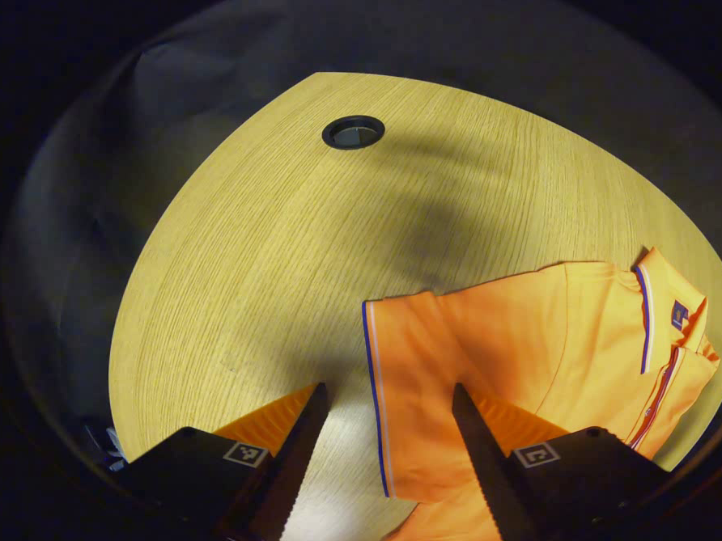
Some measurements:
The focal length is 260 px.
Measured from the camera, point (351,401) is 0.15 m away.
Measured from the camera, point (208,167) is 0.23 m away.
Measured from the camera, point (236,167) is 0.22 m away.
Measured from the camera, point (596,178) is 0.16 m away.
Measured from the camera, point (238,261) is 0.19 m away.
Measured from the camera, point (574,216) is 0.16 m away.
